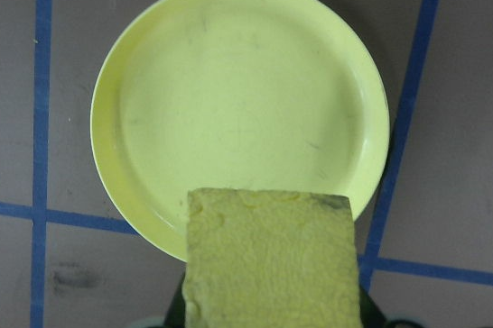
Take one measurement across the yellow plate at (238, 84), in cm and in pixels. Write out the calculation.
Actual size ≈ 18.2 cm
Edges: (92, 146), (378, 74)
Size in the image = √((378 - 92)² + (146 - 74)²) = 295 px
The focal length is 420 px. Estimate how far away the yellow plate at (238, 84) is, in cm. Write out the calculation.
Depth = focal length · actual size / size in the image = 420 · 18.2 / 295 = 25.9 cm
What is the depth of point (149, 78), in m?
0.267
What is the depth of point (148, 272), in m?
0.306
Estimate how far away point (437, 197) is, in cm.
28.4
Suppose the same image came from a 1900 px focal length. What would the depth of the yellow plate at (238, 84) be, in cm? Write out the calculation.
Depth = focal length · actual size / size in the image = 1900 · 18.2 / 295 = 117.2 cm
